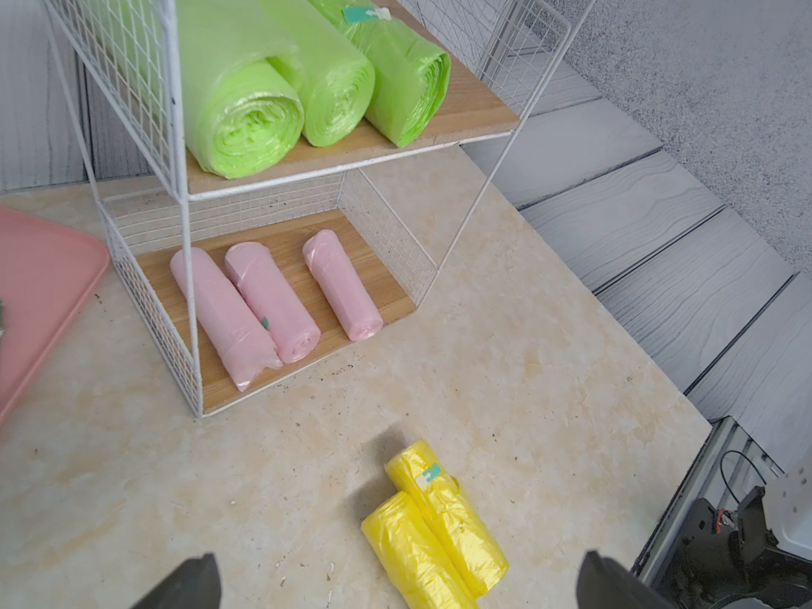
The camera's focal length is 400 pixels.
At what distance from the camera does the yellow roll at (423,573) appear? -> 33.0 centimeters
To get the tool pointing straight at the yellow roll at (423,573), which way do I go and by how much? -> 2.9 centimeters to the right and 21.9 centimeters down
